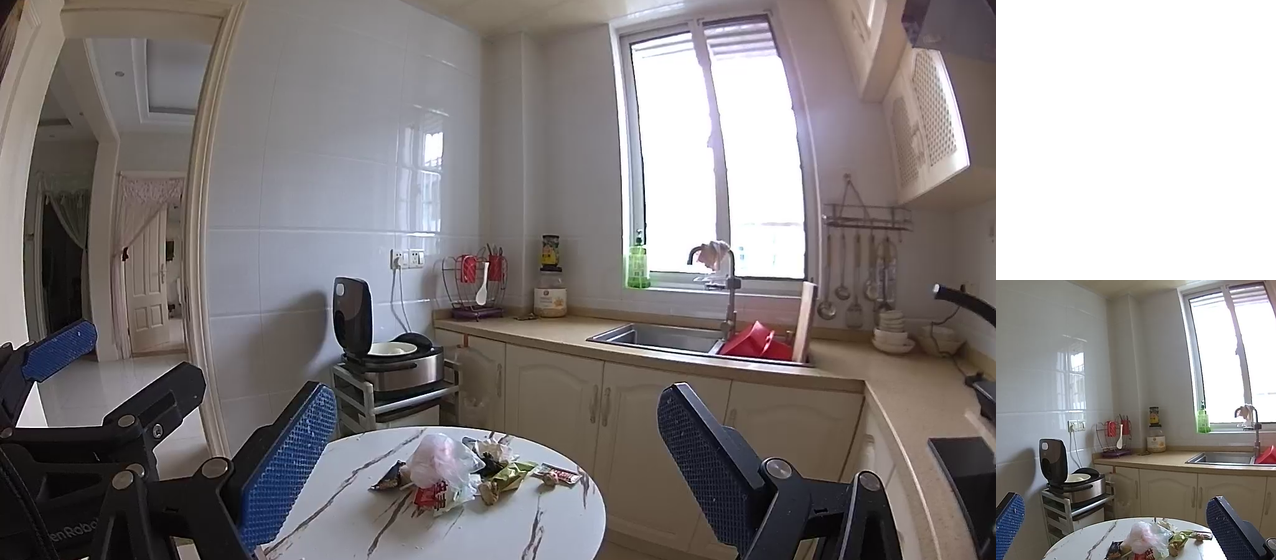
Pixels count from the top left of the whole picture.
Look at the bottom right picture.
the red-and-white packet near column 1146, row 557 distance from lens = 0.49 m
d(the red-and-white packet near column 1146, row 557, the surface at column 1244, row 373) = 1.71 m
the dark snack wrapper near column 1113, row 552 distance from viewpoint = 0.52 m
